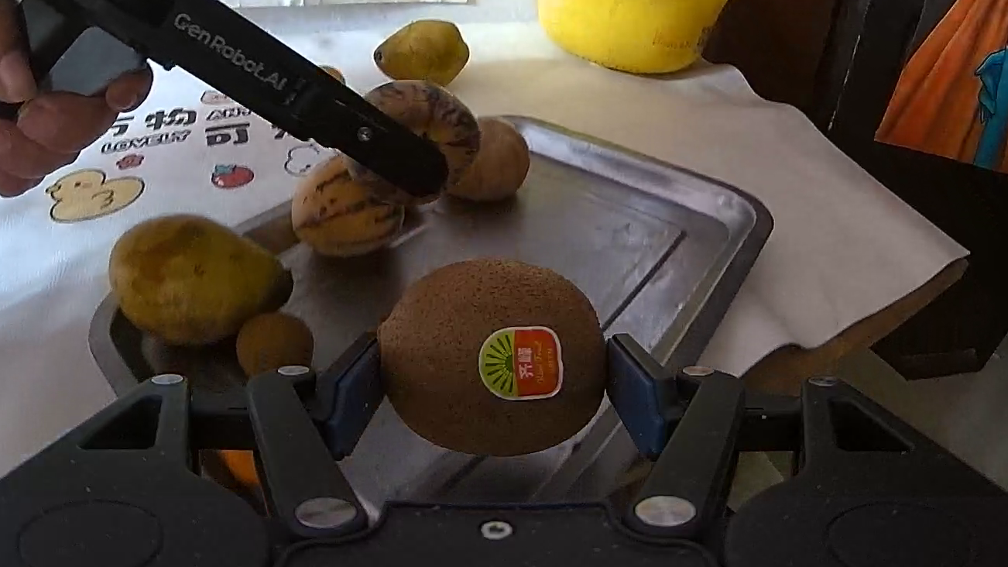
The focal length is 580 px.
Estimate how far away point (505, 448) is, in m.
0.121
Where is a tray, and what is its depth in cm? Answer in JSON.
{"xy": [738, 215], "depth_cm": 30.1}
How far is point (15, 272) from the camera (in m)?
0.221
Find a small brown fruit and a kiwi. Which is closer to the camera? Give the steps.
Small brown fruit: pixel (276, 345), depth ≈ 18.9 cm
Kiwi: pixel (492, 360), depth ≈ 11.9 cm
Comparison: 11.9 < 18.9
Closer: kiwi
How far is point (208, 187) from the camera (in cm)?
30.6
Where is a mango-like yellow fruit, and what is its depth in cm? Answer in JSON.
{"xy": [193, 277], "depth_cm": 18.3}
